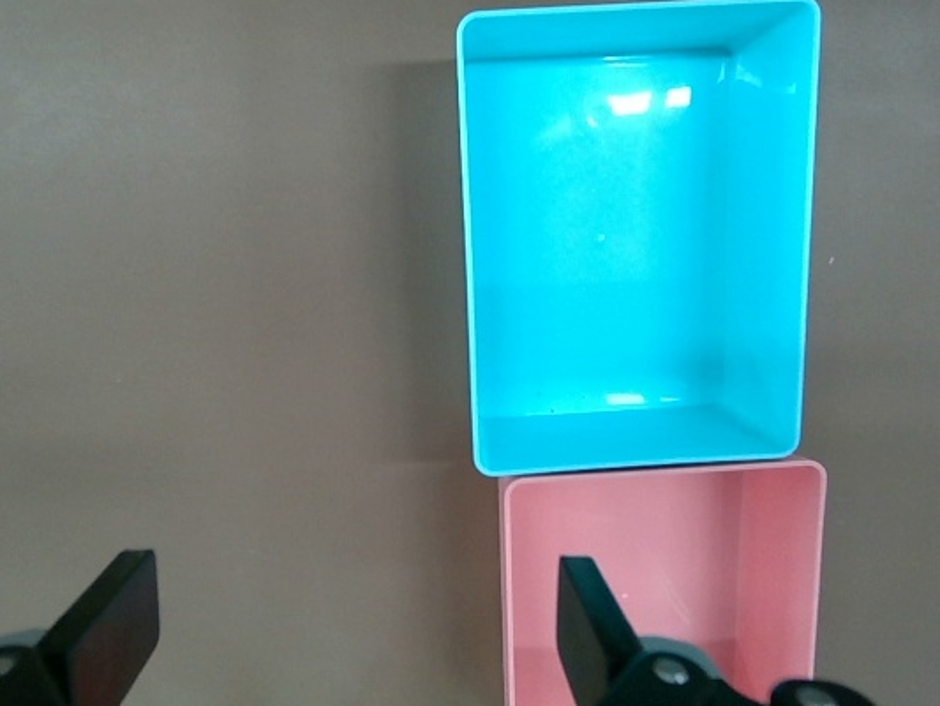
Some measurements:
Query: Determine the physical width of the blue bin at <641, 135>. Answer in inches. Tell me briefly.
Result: 9.8 inches, roughly.
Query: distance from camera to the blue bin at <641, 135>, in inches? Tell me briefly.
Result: Depth: 21.8 inches.
